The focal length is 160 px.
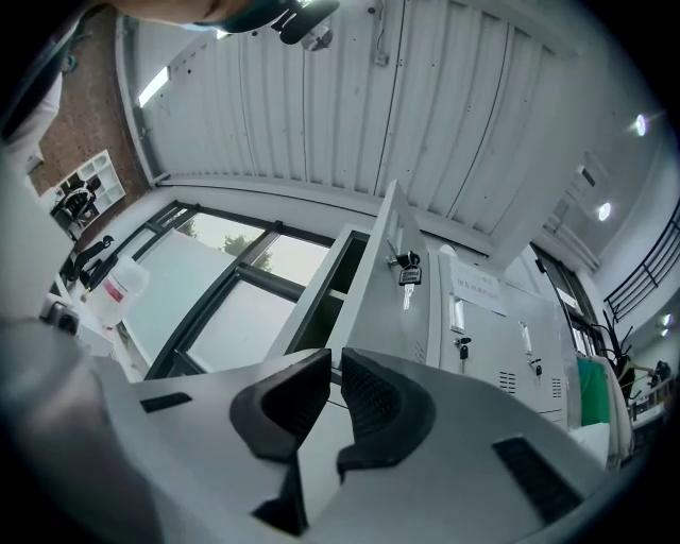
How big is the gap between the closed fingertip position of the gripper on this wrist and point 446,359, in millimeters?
298

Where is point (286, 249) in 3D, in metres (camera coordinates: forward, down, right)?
(1.573, -0.193, -0.519)

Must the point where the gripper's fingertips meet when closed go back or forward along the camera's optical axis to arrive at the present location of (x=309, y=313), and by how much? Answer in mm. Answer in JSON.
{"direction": "forward", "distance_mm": 227}

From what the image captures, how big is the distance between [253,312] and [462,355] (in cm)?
117.8

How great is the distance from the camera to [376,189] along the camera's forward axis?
4.610 feet

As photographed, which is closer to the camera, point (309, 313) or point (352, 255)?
point (309, 313)

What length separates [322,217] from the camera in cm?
154.4

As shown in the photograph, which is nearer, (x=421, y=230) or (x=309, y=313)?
(x=309, y=313)

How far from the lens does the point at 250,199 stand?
1.688 meters

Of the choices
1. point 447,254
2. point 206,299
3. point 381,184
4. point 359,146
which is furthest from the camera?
point 381,184

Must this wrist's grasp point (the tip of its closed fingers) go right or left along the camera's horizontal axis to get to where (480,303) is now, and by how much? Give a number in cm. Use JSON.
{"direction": "right", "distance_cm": 39.7}

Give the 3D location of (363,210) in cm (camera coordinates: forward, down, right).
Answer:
(139.1, -51.8, 23.7)

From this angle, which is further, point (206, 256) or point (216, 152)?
point (216, 152)

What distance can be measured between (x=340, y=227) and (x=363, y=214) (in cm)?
27.9

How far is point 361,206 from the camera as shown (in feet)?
4.508

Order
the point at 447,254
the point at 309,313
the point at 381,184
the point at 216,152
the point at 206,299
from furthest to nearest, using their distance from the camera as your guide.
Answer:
1. the point at 216,152
2. the point at 381,184
3. the point at 206,299
4. the point at 447,254
5. the point at 309,313

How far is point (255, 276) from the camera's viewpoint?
3.933 ft

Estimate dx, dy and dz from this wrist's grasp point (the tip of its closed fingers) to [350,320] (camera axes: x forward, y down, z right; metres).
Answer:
(0.021, -0.010, 0.017)

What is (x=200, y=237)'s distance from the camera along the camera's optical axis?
165.9cm

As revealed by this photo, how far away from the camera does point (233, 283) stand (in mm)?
1196

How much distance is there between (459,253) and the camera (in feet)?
4.022

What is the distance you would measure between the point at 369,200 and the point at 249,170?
1.553 metres

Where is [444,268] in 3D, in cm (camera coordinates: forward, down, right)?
(42.0, 0.0, 31.4)

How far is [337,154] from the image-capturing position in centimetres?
128.9

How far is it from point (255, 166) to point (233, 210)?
707 mm

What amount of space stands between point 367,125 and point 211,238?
202.9 cm

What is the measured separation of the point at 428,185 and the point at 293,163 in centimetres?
133.7
